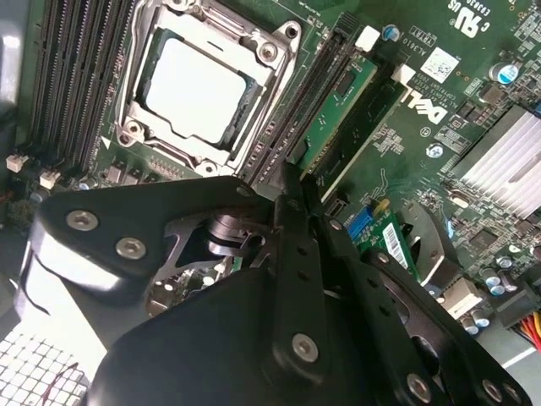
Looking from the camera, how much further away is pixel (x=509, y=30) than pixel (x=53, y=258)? 7.4 centimetres
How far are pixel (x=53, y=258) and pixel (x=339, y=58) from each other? 13.7 centimetres
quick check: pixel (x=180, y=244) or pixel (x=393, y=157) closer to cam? pixel (x=180, y=244)
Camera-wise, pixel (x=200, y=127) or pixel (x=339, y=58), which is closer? pixel (x=339, y=58)
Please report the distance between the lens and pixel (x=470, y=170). 16.7 centimetres
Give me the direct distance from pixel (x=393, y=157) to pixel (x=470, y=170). 3.8 centimetres
